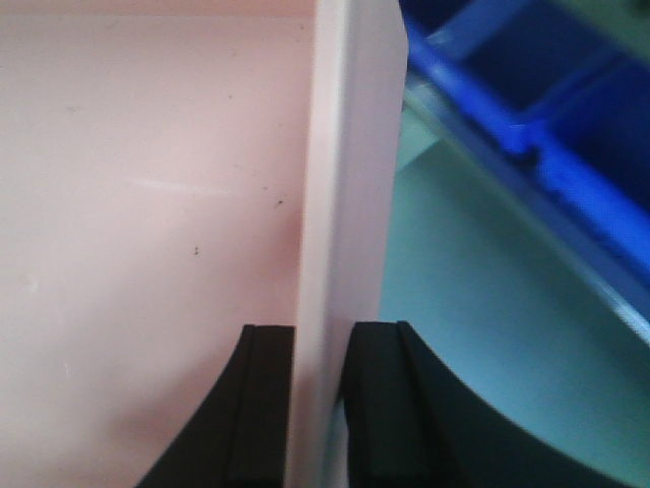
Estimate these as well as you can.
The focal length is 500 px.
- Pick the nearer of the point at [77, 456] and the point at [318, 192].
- The point at [318, 192].
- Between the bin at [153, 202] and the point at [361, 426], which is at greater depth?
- The bin at [153, 202].
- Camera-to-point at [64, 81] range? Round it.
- 8 inches.
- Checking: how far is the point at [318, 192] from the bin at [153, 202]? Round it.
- 4 inches.
